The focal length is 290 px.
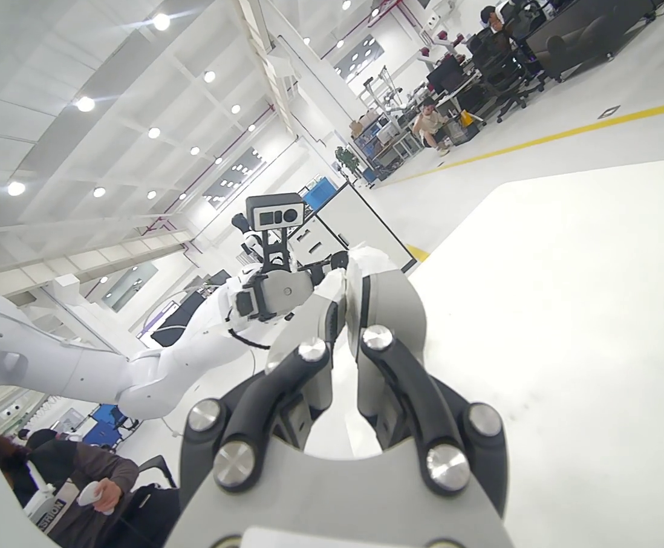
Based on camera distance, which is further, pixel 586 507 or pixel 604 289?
pixel 604 289

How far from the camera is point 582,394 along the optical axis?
25.5 cm

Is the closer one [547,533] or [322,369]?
[322,369]

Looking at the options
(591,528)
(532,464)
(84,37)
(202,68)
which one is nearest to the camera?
(591,528)

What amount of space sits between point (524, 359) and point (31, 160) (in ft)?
15.490

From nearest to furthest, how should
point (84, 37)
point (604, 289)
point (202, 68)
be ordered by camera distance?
point (604, 289) → point (84, 37) → point (202, 68)

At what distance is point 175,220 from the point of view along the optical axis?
591.1 centimetres

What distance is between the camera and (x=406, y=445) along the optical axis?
0.064 m

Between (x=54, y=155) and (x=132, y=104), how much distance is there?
3.671ft

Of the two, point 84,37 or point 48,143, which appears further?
point 48,143

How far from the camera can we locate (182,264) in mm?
5759

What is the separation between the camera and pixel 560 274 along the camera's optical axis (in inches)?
14.30

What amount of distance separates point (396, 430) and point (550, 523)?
0.244 meters

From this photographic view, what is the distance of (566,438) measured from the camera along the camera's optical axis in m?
0.241

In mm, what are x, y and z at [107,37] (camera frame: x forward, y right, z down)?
(2664, -2314, -2429)

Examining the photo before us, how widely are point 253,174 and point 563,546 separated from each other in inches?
250.32

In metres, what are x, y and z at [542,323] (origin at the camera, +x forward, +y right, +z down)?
(0.337, 0.241, 0.055)

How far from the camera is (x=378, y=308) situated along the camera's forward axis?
98 millimetres

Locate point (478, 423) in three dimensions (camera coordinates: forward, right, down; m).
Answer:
(0.068, 0.034, 0.034)

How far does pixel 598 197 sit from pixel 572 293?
183 millimetres

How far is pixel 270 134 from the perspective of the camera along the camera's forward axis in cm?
579.6

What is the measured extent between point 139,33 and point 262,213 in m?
4.124

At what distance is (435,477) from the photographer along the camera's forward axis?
55 millimetres
